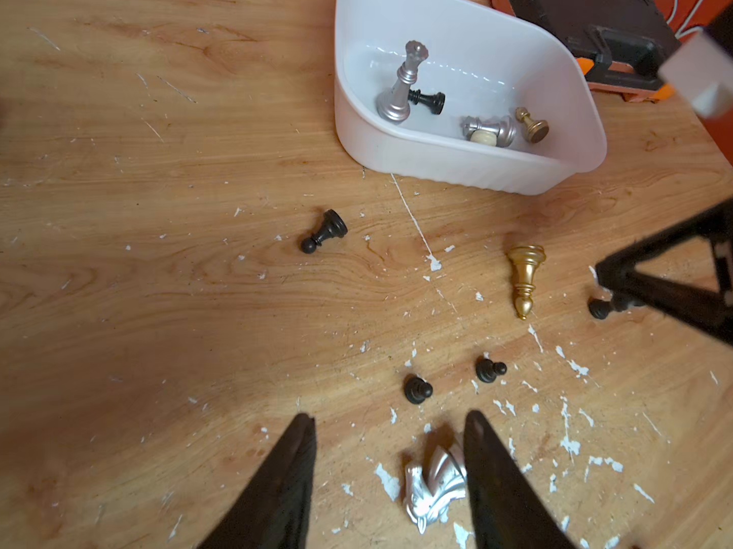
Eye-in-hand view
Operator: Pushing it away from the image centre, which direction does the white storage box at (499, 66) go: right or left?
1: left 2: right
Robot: 2: right
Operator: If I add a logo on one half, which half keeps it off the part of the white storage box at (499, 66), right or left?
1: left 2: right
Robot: 1: left
